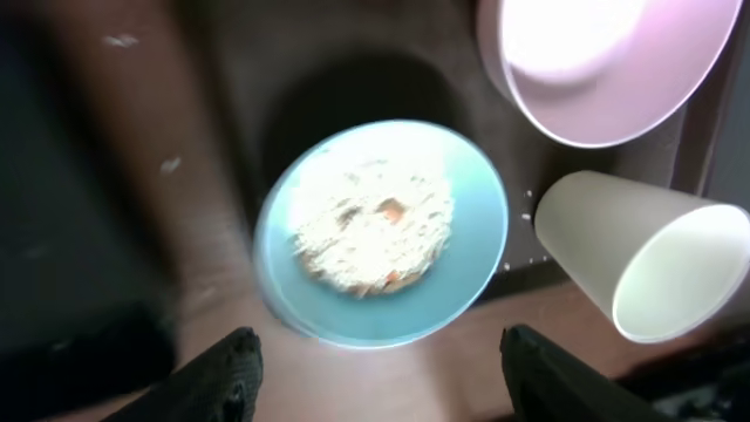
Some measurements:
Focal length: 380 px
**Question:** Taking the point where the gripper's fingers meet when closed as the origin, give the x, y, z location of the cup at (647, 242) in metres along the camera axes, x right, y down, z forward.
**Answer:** (0.118, -0.021, 0.068)

